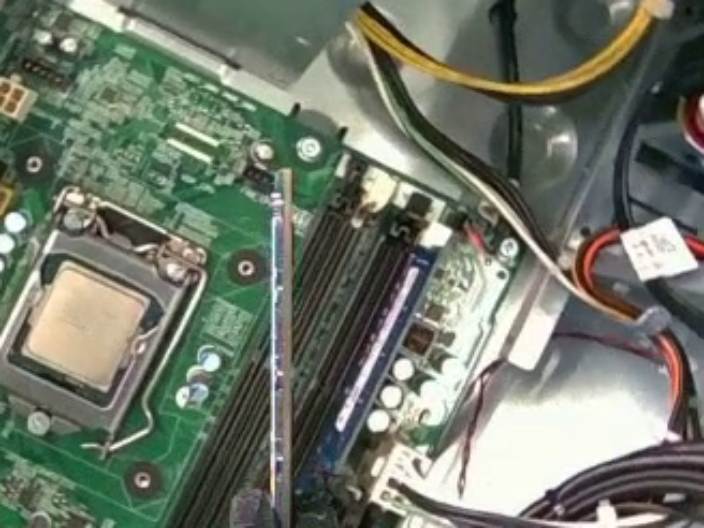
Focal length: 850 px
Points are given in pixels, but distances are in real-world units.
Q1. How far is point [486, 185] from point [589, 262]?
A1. Around 39 mm.

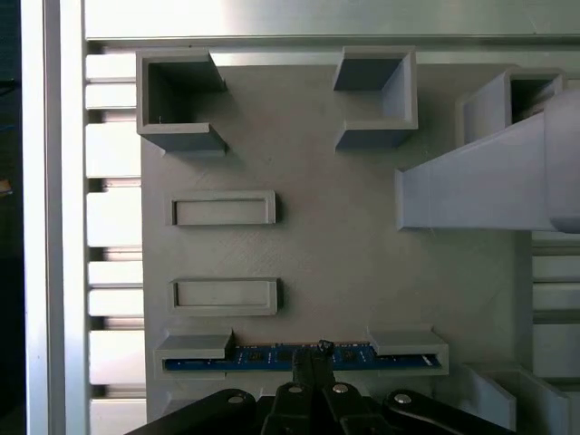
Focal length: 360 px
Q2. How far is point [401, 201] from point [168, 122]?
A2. Around 129 mm.

